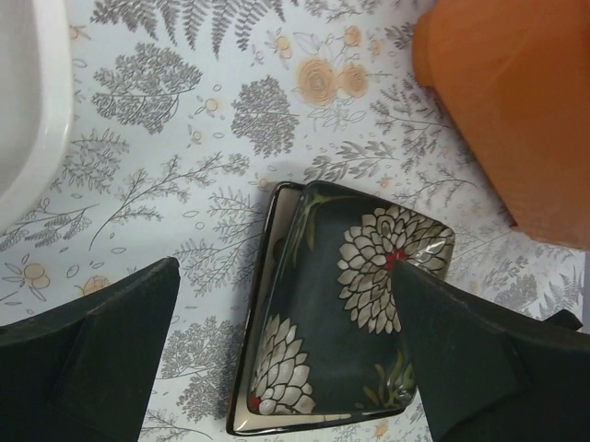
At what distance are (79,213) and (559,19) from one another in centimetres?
33.7

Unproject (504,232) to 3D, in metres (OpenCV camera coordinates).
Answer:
(0.284, 0.011, 0.470)

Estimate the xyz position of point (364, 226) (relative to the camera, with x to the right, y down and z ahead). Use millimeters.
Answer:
(69, 2, 325)

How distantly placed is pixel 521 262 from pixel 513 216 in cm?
9.8

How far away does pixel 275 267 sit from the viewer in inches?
11.31

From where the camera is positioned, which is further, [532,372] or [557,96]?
[557,96]

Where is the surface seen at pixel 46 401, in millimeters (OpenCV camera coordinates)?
(-47, 34, 69)

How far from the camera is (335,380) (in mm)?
326

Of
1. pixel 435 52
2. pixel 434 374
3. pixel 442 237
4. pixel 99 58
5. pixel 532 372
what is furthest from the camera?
pixel 442 237

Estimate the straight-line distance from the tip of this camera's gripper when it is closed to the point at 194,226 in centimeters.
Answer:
14.3

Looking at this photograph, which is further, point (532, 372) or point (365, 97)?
point (365, 97)

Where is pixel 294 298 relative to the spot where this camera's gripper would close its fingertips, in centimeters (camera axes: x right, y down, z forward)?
(0.7, 4.3, 14.9)

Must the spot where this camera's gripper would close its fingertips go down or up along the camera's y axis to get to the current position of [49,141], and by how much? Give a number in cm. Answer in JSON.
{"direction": "up", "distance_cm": 5.3}

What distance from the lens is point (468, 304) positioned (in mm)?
96

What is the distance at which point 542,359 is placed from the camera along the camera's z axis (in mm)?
62

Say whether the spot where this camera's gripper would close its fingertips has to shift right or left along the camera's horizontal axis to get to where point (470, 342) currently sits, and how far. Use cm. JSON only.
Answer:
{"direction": "right", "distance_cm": 4.6}

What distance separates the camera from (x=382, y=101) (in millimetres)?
346

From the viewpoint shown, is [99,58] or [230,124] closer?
[99,58]

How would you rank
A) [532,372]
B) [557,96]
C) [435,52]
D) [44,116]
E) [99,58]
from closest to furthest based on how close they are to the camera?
[532,372]
[44,116]
[99,58]
[557,96]
[435,52]

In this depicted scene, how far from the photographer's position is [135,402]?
109mm

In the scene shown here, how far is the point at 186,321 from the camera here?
0.914 ft

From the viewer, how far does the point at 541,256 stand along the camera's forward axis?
52.3 centimetres

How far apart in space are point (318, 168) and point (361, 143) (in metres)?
0.05

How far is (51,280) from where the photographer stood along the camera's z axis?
9.12 inches

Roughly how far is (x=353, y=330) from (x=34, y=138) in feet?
0.93

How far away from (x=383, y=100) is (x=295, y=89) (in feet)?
0.32
